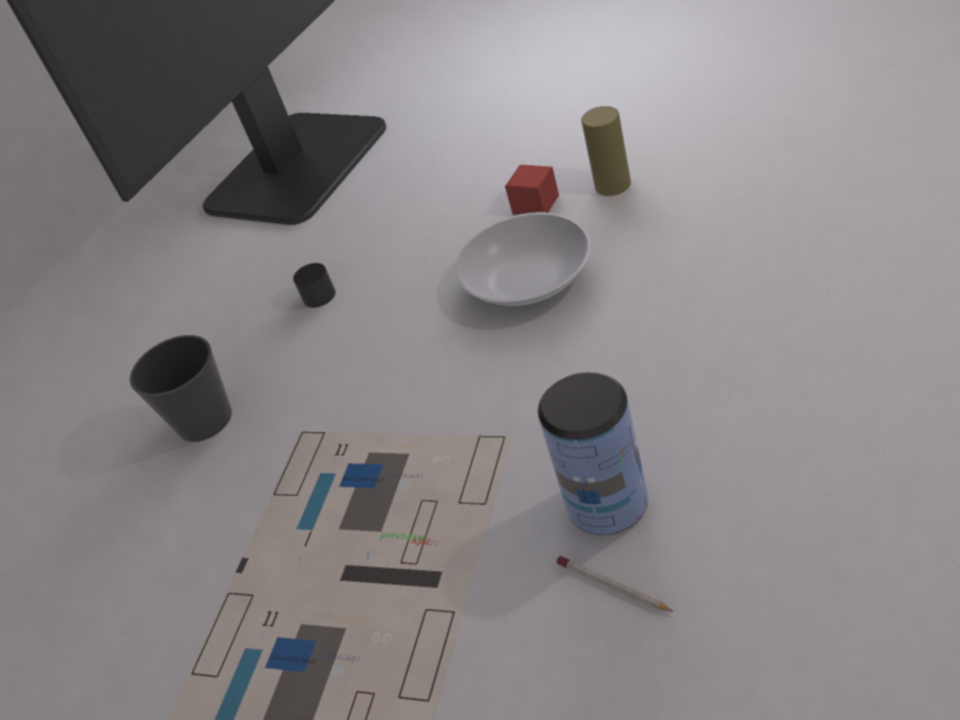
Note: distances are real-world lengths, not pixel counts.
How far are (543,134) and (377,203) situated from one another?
0.705ft

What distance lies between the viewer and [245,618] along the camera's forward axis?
0.85 meters

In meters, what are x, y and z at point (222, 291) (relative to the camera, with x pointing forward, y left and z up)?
(1.189, 0.290, 0.077)

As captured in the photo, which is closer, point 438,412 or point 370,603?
point 370,603

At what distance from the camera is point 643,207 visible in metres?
1.11

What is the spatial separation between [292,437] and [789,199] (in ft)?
1.79

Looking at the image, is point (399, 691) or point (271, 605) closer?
point (399, 691)

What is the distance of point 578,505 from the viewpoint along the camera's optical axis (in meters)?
0.80

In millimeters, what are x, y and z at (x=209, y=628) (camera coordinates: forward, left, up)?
(853, 219, -217)

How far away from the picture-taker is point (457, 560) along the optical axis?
842mm

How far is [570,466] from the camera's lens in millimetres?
770

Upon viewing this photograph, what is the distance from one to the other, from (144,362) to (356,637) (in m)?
0.36

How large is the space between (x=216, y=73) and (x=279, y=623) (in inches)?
25.68

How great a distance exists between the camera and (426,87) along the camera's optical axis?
1415 mm

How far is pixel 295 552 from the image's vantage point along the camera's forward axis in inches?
34.98

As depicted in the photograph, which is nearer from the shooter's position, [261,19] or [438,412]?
[438,412]

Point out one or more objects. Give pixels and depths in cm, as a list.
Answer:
- bowl (523,258): 109.3 cm
- cylinder (606,150): 110.0 cm

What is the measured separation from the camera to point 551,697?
2.420 feet
